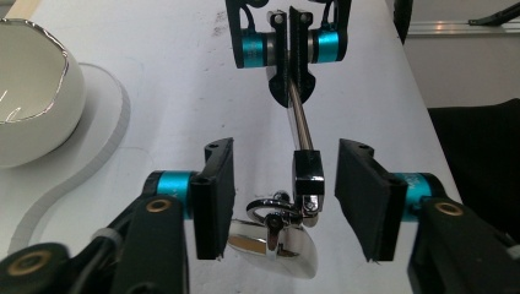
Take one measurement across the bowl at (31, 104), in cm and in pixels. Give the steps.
True span ≈ 11.5 cm
Edge pixels: (42, 27), (42, 156)
Span in the image = 156 - 27 = 129 px
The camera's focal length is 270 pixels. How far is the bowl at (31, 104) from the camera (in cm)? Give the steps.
Depth = focal length × true span / span in the image = 270 × 11.5 / 129 = 24.1 cm
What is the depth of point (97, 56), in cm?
33.6
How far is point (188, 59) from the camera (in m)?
0.319
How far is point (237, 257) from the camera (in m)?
0.211
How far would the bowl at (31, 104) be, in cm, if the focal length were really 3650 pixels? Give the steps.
Depth = focal length × true span / span in the image = 3650 × 11.5 / 129 = 325.4 cm
